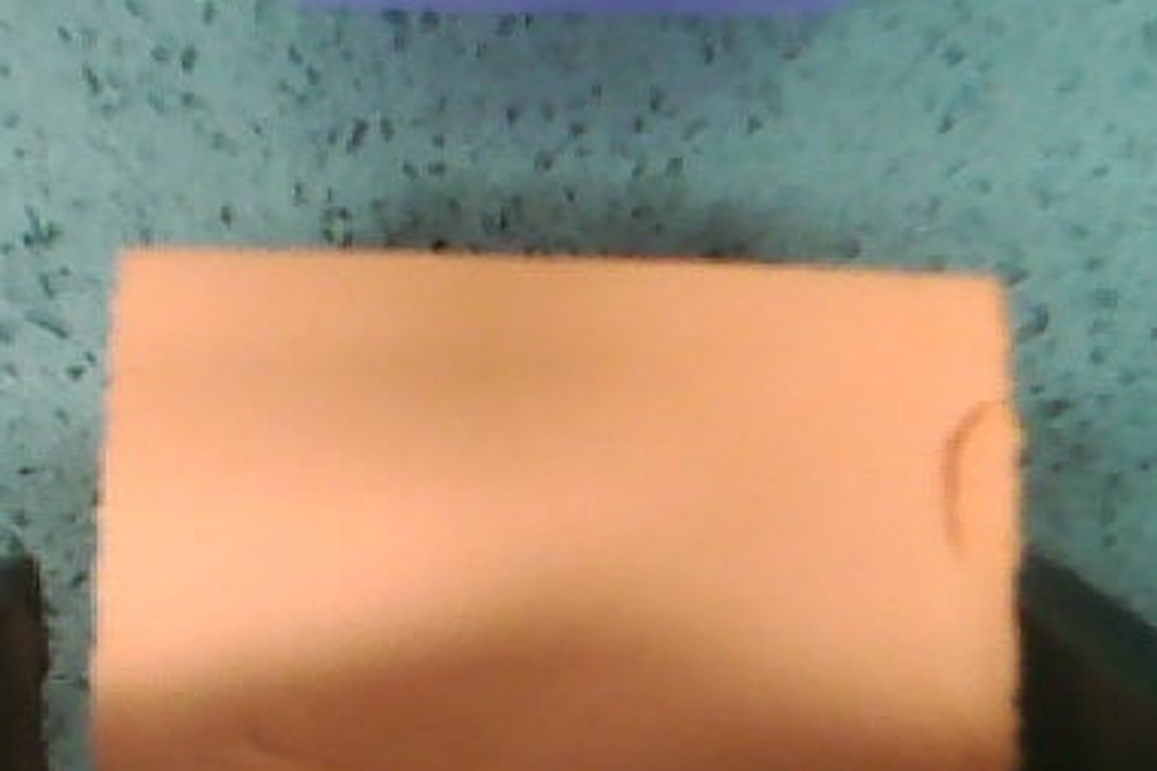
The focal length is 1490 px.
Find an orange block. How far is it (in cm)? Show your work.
Pixel: (557, 651)
Edges: (95, 678), (1015, 678)
Size in the image = 1015 − 95 = 920 px
Physical size ≈ 6.1 cm
Depth = focal length × physical size ÷ size in the image = 1490 × 6.1 ÷ 920 = 9.9 cm
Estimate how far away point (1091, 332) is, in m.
0.167
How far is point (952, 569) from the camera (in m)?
0.102
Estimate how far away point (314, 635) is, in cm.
9.8
